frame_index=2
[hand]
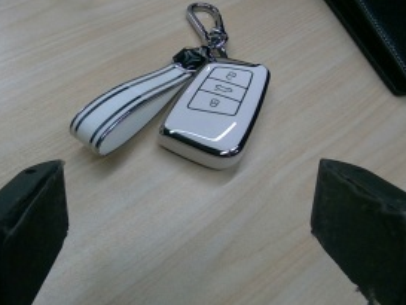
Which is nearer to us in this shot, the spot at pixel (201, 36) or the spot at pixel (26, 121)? the spot at pixel (26, 121)
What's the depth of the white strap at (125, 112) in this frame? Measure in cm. about 14.2 cm
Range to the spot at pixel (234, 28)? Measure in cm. about 21.9 cm
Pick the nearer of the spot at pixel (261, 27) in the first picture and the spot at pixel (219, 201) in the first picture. the spot at pixel (219, 201) in the first picture
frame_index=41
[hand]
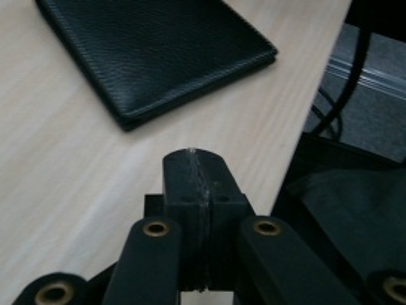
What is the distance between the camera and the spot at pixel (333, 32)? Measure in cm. about 23.9 cm
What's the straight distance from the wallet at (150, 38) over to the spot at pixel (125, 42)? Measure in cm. about 1.5 cm
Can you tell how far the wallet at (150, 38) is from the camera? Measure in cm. about 18.0 cm
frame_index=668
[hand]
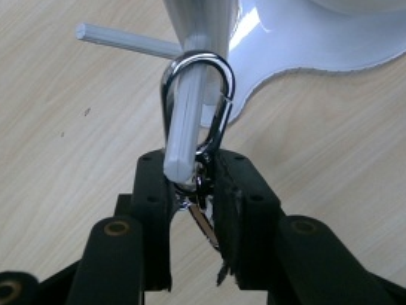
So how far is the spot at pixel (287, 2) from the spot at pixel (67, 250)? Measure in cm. about 30.0 cm
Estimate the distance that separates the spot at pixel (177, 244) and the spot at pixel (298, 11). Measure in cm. about 22.8 cm
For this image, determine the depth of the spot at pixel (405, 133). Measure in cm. about 29.0 cm
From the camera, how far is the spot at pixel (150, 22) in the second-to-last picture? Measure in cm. about 18.7 cm
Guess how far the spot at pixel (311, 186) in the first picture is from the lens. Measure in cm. about 15.9 cm
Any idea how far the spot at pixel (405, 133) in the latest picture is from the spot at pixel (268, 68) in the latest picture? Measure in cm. about 12.7 cm
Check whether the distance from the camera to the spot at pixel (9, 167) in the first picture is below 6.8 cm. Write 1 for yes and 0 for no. 0
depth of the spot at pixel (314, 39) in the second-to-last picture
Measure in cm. about 23.0 cm
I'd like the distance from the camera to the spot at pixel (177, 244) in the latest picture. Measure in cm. about 29.7 cm
